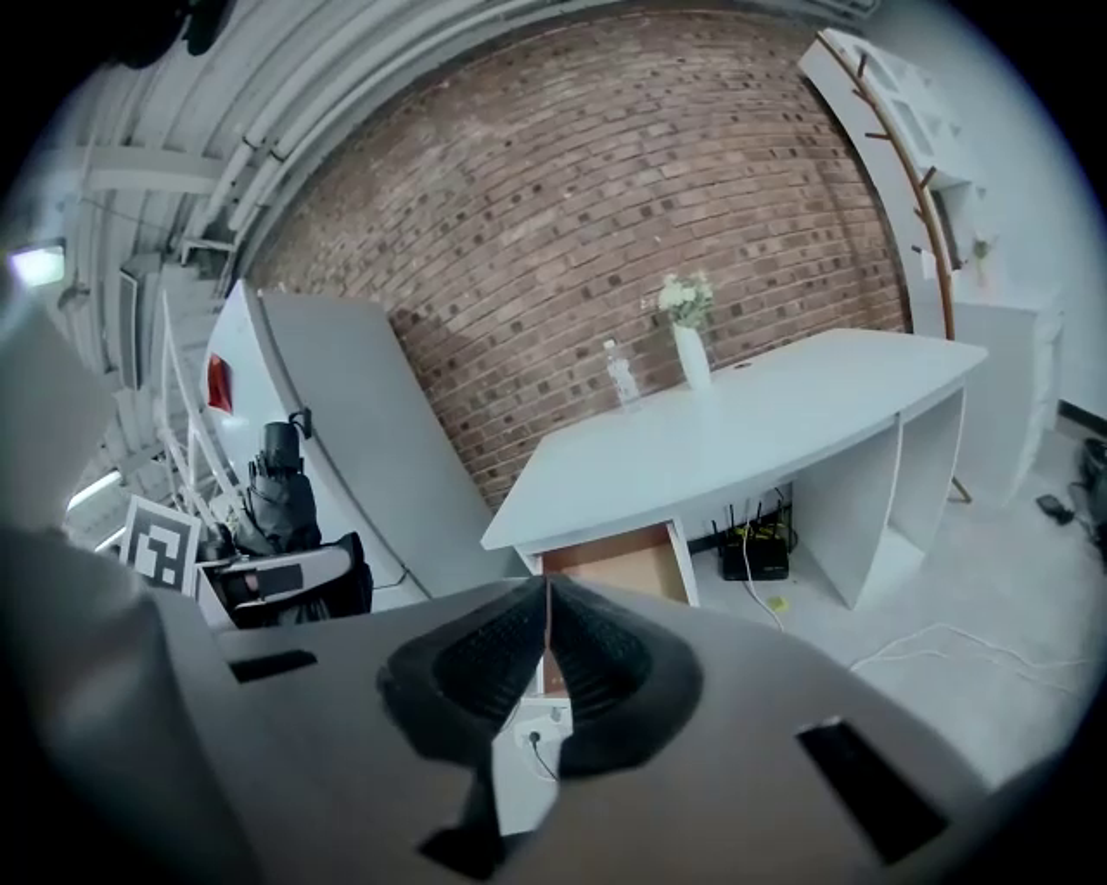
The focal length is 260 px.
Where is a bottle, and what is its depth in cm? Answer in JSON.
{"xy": [616, 374], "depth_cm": 72.5}
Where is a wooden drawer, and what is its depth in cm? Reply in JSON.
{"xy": [609, 562], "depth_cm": 55.7}
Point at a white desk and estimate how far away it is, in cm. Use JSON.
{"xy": [744, 424], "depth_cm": 42.0}
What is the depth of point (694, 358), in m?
0.665
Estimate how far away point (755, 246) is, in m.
0.617
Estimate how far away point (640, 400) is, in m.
0.756
